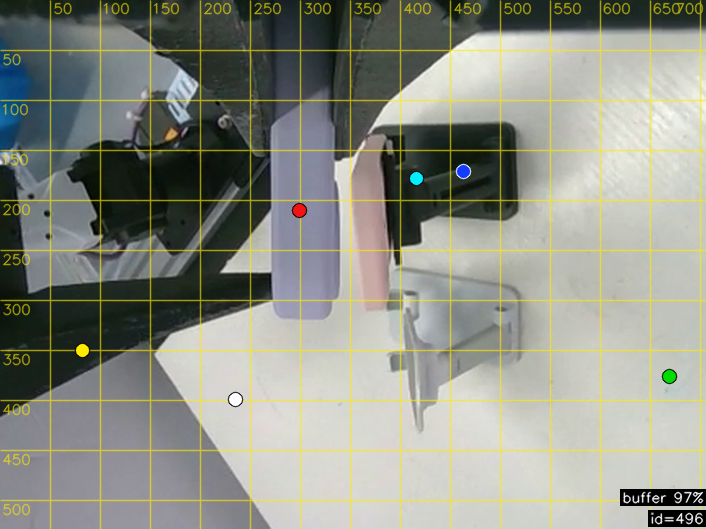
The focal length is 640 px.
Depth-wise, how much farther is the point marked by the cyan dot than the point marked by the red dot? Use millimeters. 261 mm.
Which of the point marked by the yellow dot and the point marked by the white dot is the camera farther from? The point marked by the white dot.
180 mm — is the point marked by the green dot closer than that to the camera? No.
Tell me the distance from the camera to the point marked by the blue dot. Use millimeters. 424 mm.
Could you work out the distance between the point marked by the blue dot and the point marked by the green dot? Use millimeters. 191 mm.
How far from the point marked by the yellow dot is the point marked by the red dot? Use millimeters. 62 mm.
